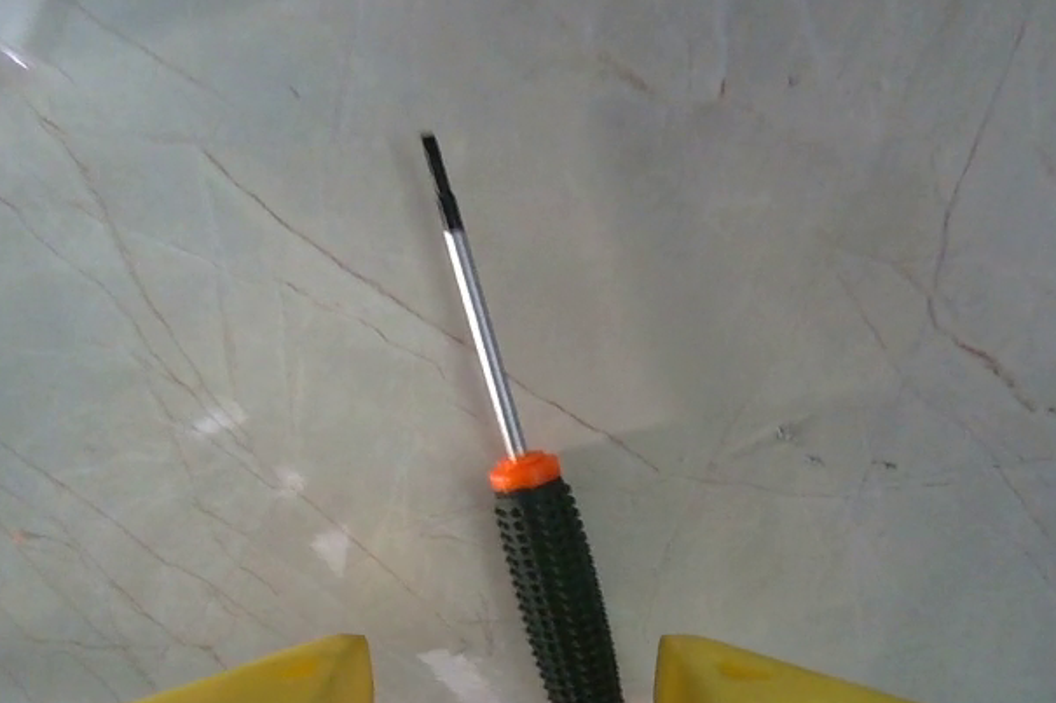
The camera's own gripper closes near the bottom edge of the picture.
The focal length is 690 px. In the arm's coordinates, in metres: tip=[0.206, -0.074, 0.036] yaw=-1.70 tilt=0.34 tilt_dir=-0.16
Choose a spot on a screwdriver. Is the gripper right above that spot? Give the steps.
Screwdriver: at (555, 604)
Where the gripper would land: (512, 623)
Offset right in the image ~ 0.008 m
Offset up in the image ~ 0.004 m
Image right, in the arm's axes = (cos(yaw), sin(yaw)) = (cos(-1.70), sin(-1.70)) = (-0.129, -0.992)
Image up, in the arm's axes = (-sin(yaw), cos(yaw)) = (0.992, -0.129)
Move = offset right * image right + offset up * image up = 0.008 * (-0.129, -0.992) + 0.004 * (0.992, -0.129) = (0.003, -0.008) m
New position = tip + move = (0.206, -0.074) + (0.003, -0.008) = (0.209, -0.082) m
Length of the move = sqrt(0.003**2 + (-0.008)**2) = 0.009 m
Lined up (within 0.02 m)? 0.009 < 0.02, so yes
